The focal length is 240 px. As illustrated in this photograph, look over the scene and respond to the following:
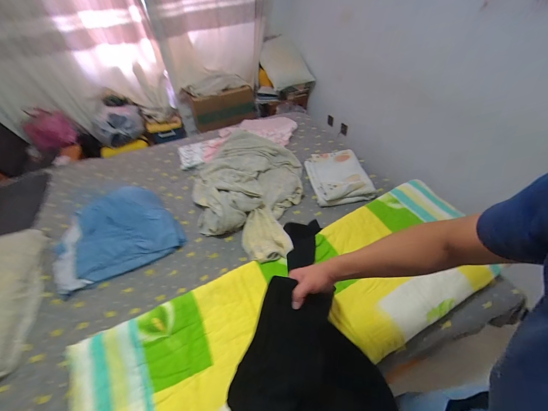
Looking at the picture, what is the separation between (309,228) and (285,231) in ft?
0.449

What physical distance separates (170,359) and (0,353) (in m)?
0.677

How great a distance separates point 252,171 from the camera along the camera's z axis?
1.533 m

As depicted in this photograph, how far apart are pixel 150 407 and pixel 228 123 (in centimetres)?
252.0

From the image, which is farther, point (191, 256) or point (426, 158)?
point (426, 158)

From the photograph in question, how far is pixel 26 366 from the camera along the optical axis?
0.865 metres

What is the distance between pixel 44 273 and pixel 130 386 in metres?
0.844

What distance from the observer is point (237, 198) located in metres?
1.208

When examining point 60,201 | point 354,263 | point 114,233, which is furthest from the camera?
point 60,201

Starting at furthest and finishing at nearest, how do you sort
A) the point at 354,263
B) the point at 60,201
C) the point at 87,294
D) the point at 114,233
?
the point at 60,201
the point at 114,233
the point at 87,294
the point at 354,263

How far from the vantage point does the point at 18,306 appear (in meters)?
0.987

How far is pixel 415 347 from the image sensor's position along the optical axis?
2.766 ft

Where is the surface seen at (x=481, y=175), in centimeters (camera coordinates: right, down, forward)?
(141.6, -20.5, 164.4)

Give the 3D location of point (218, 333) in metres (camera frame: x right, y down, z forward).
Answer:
(-0.181, 0.415, 0.782)

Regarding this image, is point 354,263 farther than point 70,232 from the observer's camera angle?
No

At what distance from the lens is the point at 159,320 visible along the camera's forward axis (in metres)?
0.819

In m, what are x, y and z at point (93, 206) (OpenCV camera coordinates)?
(-0.981, 0.004, 1.305)

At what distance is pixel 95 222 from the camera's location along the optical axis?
1236mm

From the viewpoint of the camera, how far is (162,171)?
1.776 m

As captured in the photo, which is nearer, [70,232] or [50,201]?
[70,232]

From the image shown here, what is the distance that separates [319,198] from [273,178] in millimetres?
318

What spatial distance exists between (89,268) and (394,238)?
1.259 metres

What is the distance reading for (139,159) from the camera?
6.045 ft
